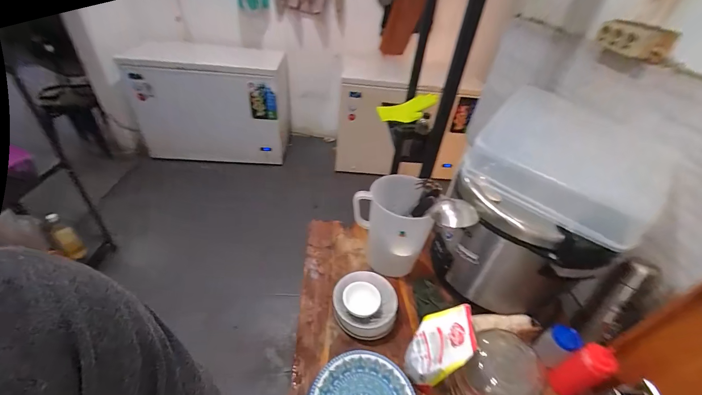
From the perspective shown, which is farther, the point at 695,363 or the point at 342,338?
the point at 342,338

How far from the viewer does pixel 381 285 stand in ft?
2.71

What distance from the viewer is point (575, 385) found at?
636 millimetres

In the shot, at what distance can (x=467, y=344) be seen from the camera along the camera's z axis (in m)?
0.60

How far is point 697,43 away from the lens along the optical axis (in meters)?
0.63

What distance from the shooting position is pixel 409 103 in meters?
1.35

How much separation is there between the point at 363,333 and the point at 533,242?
458 mm

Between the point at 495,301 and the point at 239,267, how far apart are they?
181.1 cm

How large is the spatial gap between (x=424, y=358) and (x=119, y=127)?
2559 mm

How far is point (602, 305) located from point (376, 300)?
1.710ft

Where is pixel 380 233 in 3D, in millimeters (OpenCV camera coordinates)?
(86, 106, 878)

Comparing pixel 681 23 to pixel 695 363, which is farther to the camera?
pixel 681 23

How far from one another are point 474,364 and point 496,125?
545 mm

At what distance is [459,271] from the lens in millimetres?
864

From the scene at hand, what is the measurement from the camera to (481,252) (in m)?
0.81

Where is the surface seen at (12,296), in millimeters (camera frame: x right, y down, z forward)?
(-182, 53, 160)

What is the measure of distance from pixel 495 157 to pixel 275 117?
1742 mm

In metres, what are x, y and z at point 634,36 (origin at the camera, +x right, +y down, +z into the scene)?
(0.673, -0.382, 0.706)

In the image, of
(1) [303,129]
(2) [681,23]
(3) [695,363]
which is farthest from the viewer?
(1) [303,129]

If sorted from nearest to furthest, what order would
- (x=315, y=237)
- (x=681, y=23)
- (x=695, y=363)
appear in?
(x=695, y=363)
(x=681, y=23)
(x=315, y=237)

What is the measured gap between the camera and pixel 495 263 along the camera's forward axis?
32.02 inches

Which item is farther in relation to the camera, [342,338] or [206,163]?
[206,163]

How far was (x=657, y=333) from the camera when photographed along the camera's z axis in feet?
1.85
